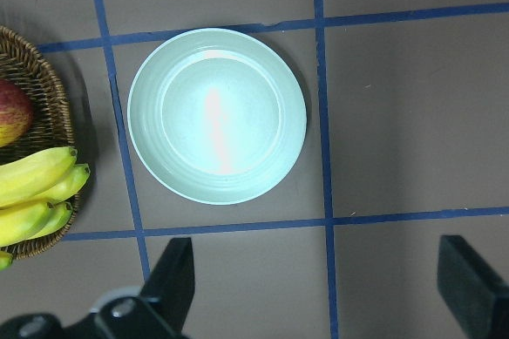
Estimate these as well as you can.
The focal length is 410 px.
Along the tool's up/down axis, how far is the plate located at column 218, row 108 from the gripper's pointing line? -> up: 1.7 cm
Is the gripper currently to the right of the plate located at column 218, row 108, so that it must move left? -> yes
Along the approach direction, how far must the gripper still advance to reach the plate located at column 218, row 108? -> 31.2 cm
